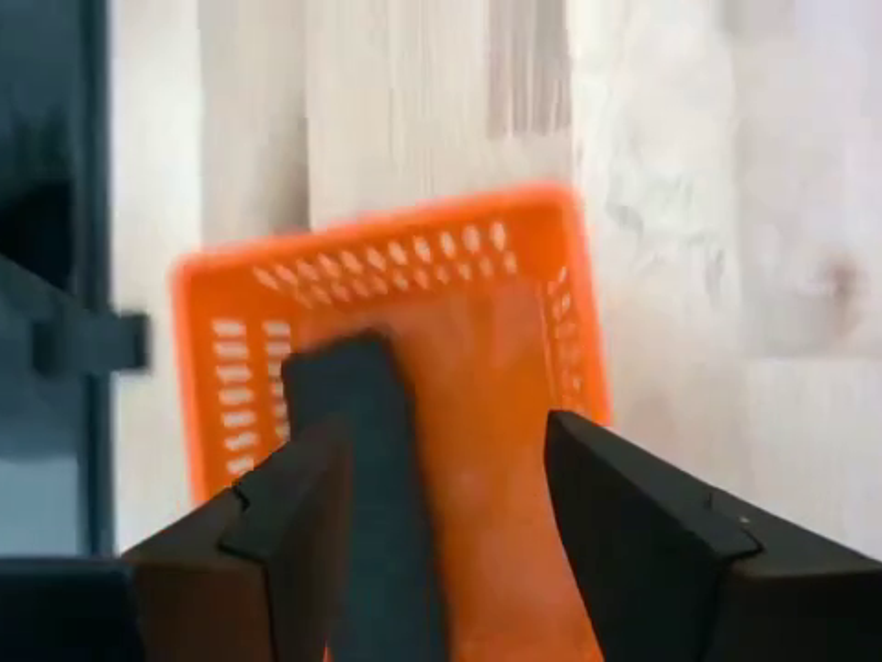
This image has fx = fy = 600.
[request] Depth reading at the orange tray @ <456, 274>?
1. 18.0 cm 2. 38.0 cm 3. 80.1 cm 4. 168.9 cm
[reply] 1. 18.0 cm
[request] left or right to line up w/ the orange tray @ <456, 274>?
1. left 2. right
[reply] 2. right
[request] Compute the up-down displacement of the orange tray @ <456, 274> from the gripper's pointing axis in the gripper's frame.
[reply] 1.0 cm up
